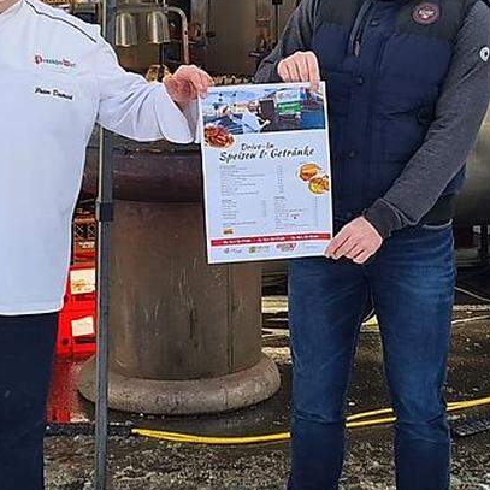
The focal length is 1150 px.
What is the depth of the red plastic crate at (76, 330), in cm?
532.8
